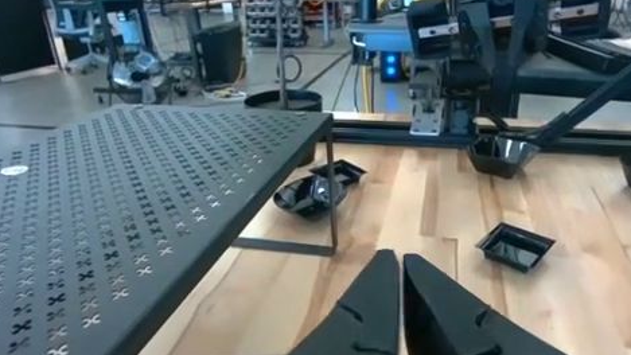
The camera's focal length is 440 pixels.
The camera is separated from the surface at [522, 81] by 94 centimeters.
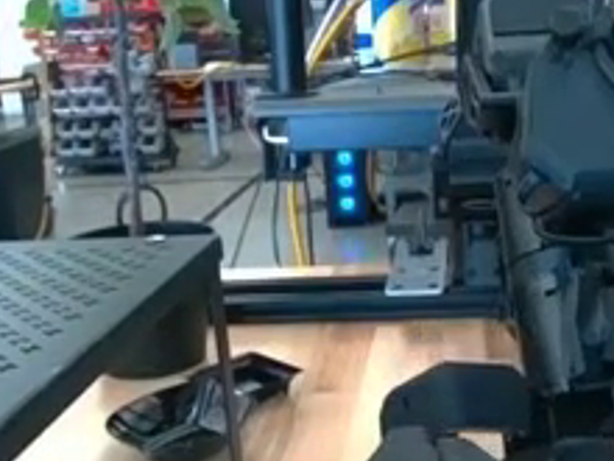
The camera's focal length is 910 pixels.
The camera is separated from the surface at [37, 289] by 36 centimeters.
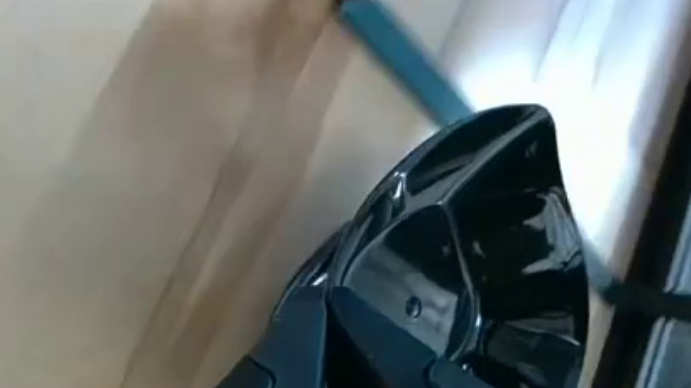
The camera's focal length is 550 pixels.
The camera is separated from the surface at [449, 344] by 14 centimeters.
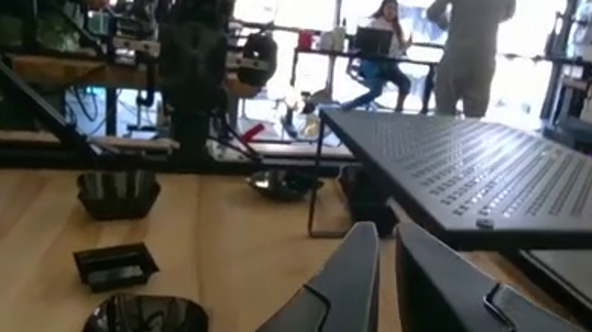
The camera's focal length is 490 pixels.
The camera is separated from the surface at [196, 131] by 75 centimeters.
